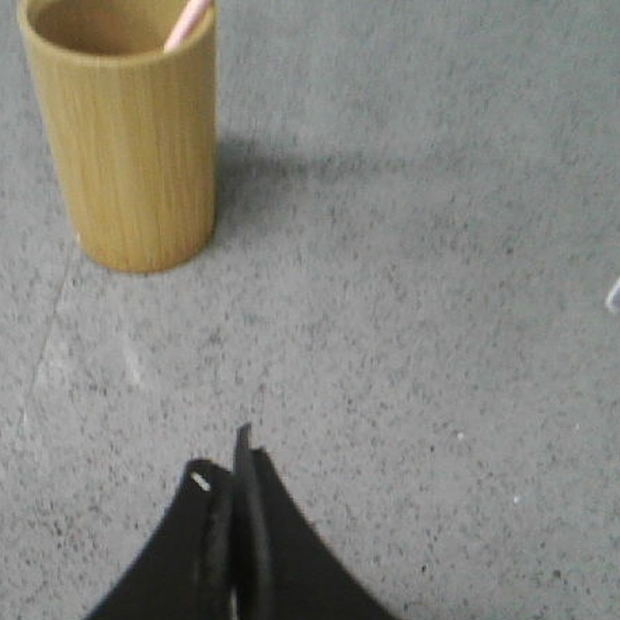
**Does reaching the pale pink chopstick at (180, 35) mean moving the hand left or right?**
left

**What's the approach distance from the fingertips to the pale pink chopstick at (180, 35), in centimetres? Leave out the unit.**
21.3

